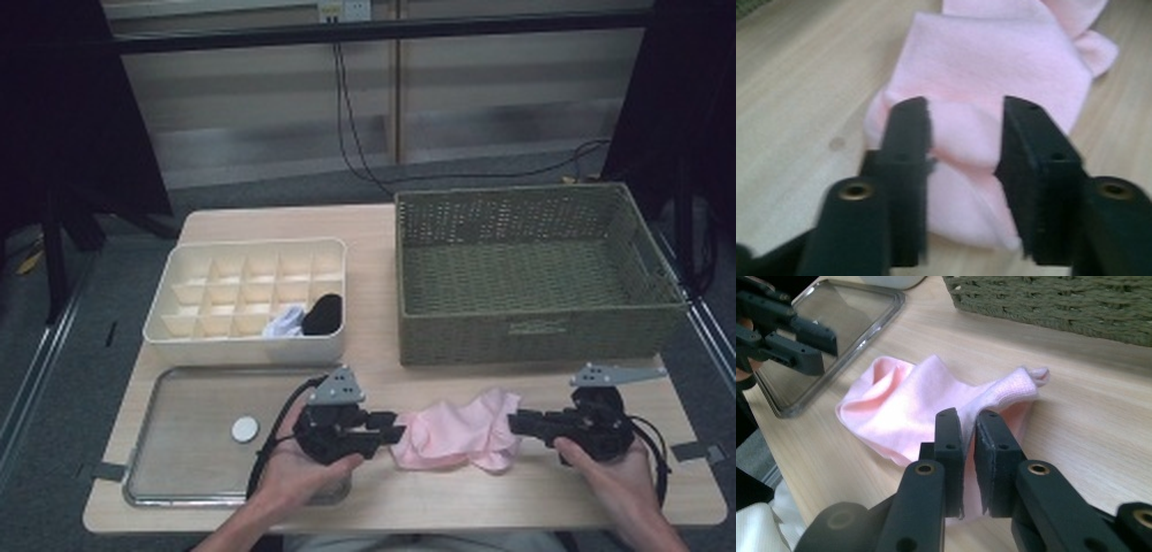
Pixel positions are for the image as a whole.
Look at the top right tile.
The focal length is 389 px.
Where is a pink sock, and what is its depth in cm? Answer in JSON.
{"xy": [995, 43], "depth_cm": 16.3}
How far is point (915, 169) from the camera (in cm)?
7.2
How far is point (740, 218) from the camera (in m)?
0.13
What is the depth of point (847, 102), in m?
0.17
